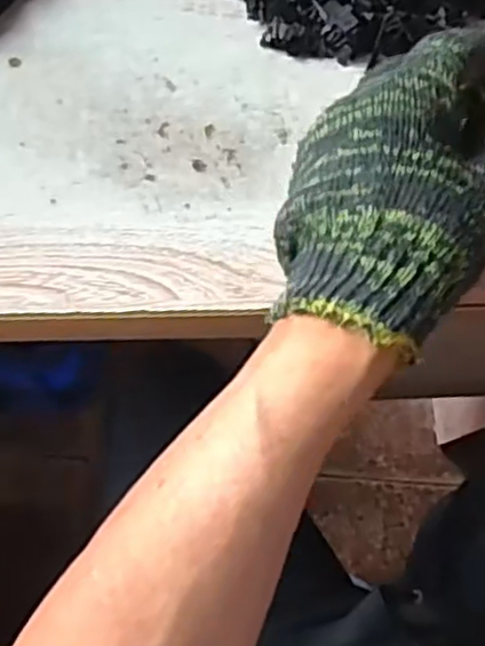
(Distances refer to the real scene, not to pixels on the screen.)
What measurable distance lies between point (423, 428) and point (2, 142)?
877 millimetres

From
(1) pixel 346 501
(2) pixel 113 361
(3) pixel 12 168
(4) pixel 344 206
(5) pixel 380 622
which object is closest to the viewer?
(4) pixel 344 206

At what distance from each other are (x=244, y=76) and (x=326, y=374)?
184mm

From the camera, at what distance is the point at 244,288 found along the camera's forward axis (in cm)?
36.8

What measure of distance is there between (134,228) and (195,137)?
5.8 centimetres

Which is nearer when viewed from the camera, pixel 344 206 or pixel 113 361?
pixel 344 206

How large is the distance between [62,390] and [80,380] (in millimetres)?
30

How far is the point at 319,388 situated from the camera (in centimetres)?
29.8

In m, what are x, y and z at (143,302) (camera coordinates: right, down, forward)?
(-0.047, -0.010, 0.362)

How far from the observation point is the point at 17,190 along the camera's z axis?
37.2cm

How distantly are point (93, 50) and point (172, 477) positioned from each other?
23.0 centimetres

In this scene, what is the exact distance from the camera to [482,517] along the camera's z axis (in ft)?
2.107

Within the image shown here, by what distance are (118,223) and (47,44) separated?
110 millimetres

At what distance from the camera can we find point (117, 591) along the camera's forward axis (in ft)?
0.932

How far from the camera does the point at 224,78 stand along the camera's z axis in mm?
401

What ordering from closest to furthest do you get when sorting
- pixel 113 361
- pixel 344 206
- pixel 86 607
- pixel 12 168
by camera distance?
pixel 86 607 → pixel 344 206 → pixel 12 168 → pixel 113 361

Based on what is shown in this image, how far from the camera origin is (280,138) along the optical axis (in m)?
0.392

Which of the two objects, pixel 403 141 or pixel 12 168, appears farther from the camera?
pixel 12 168

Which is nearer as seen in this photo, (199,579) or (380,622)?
(199,579)

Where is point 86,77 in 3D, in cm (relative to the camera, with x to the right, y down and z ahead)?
(-8.2, -12.9, 39.3)

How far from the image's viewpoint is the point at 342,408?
299 millimetres

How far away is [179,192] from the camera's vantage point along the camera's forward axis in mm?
380

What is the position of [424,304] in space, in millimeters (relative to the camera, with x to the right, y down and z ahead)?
(69, -7, 301)
